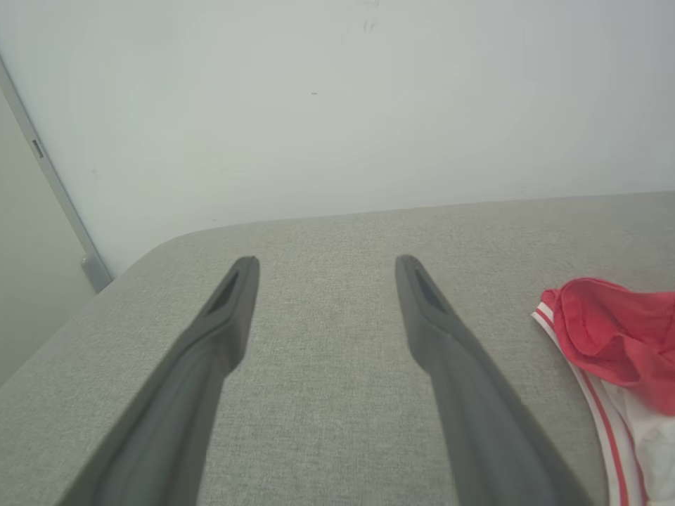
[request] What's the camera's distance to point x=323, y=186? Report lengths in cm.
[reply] 69.9cm
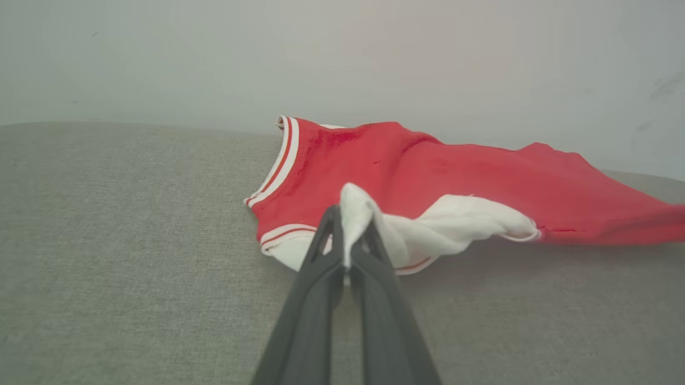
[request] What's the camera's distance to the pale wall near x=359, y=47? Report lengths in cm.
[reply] 47.3cm
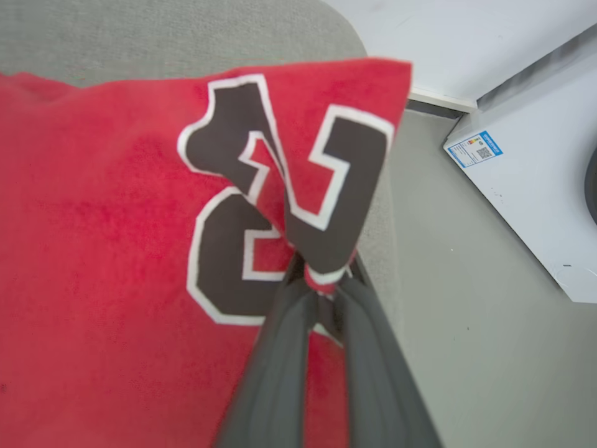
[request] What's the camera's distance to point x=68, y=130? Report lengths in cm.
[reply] 14.3cm
